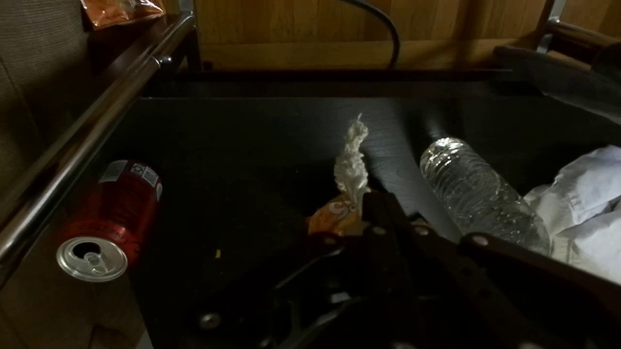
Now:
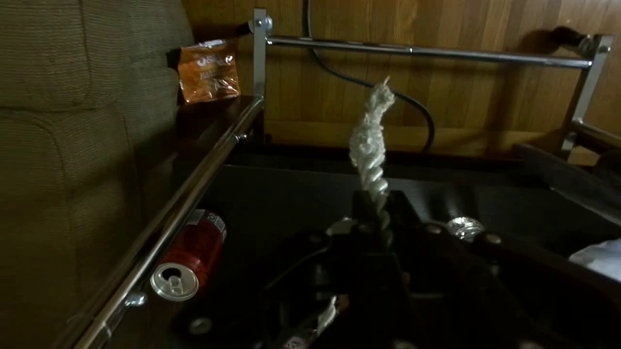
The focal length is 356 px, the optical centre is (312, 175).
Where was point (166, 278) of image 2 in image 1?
[80, 256]
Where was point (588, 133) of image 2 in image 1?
[565, 32]
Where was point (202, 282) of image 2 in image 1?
[132, 254]
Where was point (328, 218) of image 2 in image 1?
[288, 155]
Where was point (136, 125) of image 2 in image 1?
[20, 57]
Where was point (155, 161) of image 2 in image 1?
[64, 105]
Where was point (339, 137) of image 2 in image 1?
[293, 60]
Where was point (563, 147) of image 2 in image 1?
[537, 53]
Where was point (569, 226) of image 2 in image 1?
[560, 136]
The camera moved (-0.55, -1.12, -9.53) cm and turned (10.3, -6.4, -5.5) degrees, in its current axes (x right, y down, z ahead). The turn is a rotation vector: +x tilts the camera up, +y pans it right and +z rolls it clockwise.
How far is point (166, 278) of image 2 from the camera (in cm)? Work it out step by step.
Same point in image 1: (80, 256)
Lens distortion: small
Without the rotation = (80, 256) rotated by (-10.3, 6.4, 5.5) degrees = (114, 298)
Parallax in x = 114 − 166 = -52 px
Pixels from centre = 114 − 312 = -198 px
Depth = (focal length × move right − pixels from centre × move ahead) / parallax = (356 × (-0.55) − (-198) × (-9.53)) / (-52) = (-195.8 − 1886.94) / (-52) = -2082.74 / (-52) = 40.1 cm
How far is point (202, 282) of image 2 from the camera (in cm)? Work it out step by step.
Same point in image 1: (132, 254)
Lens distortion: small
Without the rotation = (132, 254) rotated by (-10.3, 6.4, 5.5) degrees = (162, 302)
Parallax in x = 162 − 202 = -40 px
Pixels from centre = 162 − 312 = -150 px
Depth = (focal length × move right − pixels from centre × move ahead) / parallax = (356 × (-0.55) − (-150) × (-9.53)) / (-40) = (-195.8 − 1429.5) / (-40) = -1625.3 / (-40) = 40.6 cm
